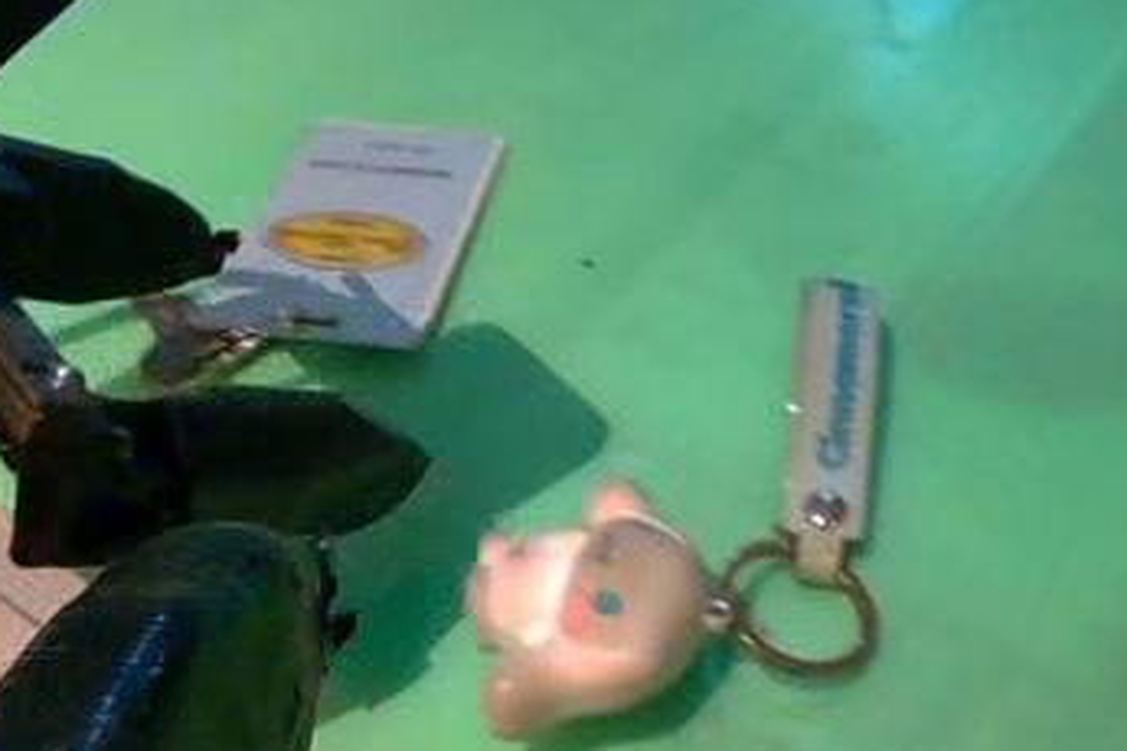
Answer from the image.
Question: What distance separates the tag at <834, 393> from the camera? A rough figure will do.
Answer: 10 inches

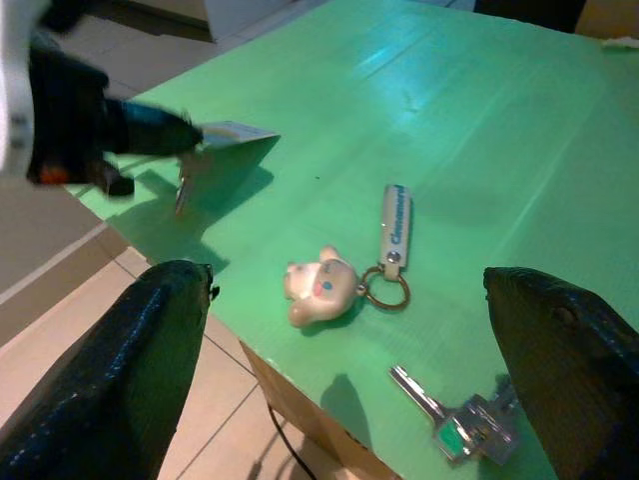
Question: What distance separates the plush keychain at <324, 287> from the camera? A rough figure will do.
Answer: 8 inches

